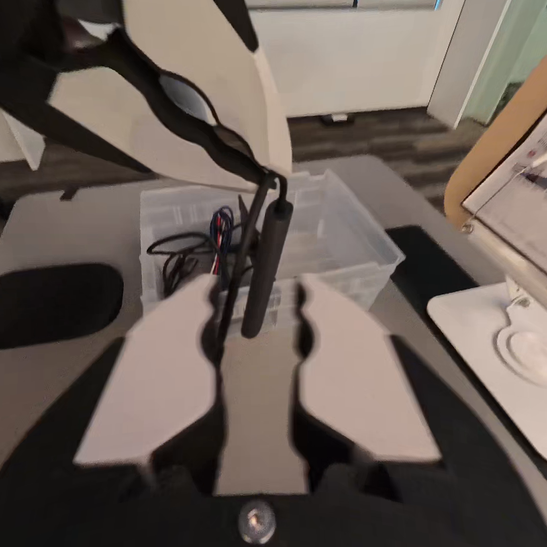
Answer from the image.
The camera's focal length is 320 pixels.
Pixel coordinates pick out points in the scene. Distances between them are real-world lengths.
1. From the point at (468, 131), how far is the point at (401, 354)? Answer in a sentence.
The straight-line distance between the point at (468, 131) and the point at (401, 354) is 3.533 m.
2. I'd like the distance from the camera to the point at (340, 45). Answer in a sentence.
Judging by eye, the point at (340, 45) is 2.707 m from the camera.
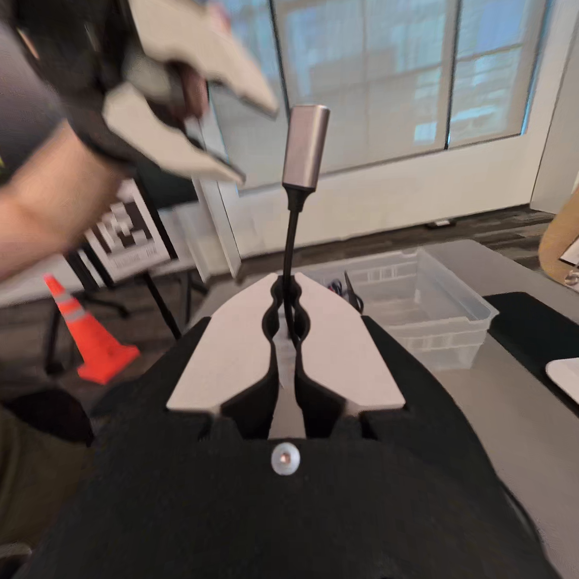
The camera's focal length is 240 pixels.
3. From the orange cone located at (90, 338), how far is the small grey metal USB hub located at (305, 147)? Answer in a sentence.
The straight-line distance between the orange cone located at (90, 338) and the small grey metal USB hub located at (305, 147) is 2.012 m.
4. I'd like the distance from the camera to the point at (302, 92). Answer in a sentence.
Judging by eye, the point at (302, 92) is 2.331 m from the camera.
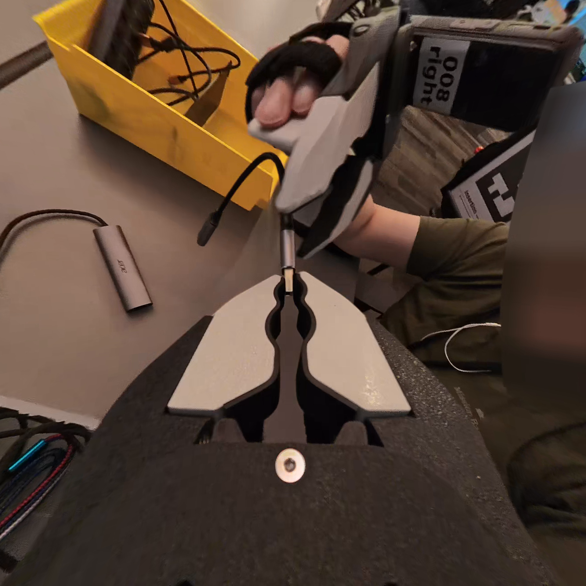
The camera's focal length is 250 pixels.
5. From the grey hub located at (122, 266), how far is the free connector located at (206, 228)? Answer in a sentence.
The straight-line distance between the grey hub located at (122, 266) and the free connector located at (206, 228) is 0.134 m.
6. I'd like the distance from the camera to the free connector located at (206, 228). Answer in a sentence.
Judging by eye, the free connector located at (206, 228) is 0.245 m from the camera.
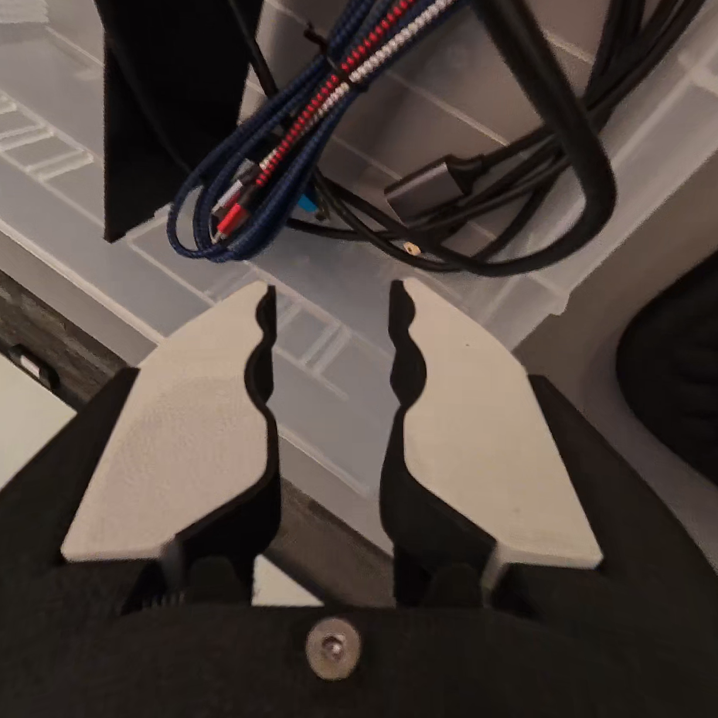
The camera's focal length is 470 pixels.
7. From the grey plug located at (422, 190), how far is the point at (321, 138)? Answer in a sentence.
The straight-line distance between the grey plug located at (422, 190) and the point at (321, 138) is 0.048 m.
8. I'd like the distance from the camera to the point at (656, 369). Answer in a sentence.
Judging by eye, the point at (656, 369) is 0.185 m from the camera.
